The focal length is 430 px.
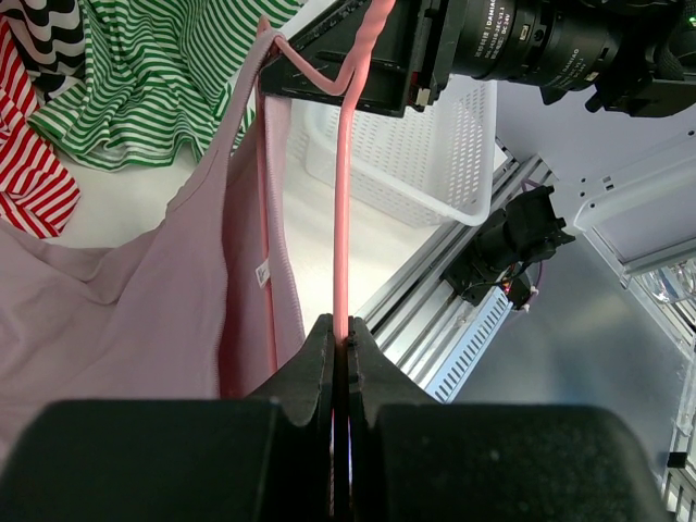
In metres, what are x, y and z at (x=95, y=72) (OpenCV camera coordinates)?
(-0.243, -0.184, 0.401)

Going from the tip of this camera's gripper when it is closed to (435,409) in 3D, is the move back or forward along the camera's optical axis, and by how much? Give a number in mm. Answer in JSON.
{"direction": "back", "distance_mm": 115}

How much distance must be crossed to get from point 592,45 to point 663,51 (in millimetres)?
39

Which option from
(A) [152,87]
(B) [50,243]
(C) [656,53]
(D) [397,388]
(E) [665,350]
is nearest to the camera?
(D) [397,388]

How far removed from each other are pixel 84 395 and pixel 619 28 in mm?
474

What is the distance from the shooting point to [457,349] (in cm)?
57.6

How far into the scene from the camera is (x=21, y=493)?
30 mm

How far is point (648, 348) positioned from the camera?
787 mm

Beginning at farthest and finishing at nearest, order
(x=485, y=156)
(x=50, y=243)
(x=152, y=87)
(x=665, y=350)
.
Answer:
(x=665, y=350), (x=485, y=156), (x=152, y=87), (x=50, y=243)

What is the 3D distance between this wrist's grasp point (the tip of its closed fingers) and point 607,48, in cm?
23.1

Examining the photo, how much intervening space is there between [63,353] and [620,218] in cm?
90.2

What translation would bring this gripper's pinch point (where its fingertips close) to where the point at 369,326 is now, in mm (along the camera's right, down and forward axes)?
(26, 58, 383)

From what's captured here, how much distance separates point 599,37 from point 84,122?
0.438 m

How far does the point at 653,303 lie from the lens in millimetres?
844

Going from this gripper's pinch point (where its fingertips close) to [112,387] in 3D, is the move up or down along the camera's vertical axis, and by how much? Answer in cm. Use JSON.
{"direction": "down", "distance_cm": 8.6}

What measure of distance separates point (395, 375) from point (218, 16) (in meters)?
0.438

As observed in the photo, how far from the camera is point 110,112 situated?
435mm

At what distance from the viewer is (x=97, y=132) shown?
423mm

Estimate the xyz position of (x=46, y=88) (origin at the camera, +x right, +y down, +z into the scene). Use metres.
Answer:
(-0.301, -0.175, 0.415)

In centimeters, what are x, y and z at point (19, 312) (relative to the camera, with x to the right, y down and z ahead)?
(-29.1, 4.2, 36.9)

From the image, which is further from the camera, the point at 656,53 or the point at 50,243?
the point at 50,243

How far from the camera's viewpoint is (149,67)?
45.7 centimetres

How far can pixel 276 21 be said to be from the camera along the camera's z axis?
15.42 inches

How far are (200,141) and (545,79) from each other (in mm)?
375

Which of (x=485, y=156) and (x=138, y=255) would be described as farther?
(x=485, y=156)

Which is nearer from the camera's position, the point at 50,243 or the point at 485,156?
the point at 50,243

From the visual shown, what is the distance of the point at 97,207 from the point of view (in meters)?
0.431
